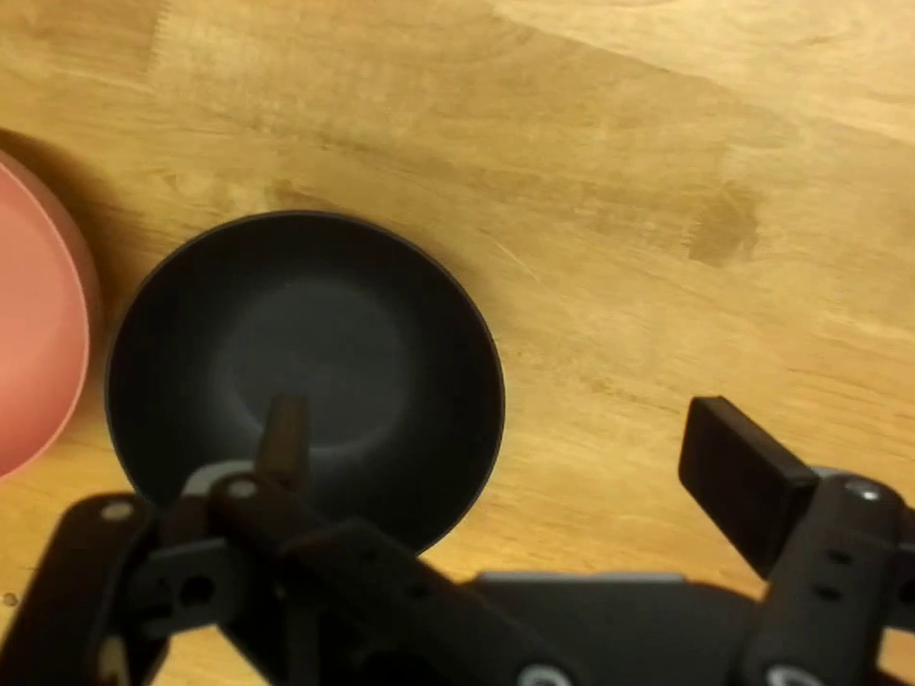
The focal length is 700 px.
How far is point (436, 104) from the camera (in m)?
0.326
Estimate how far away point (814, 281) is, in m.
0.344
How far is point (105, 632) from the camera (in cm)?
8.4
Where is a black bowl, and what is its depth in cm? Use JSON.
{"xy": [299, 306], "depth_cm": 35.1}
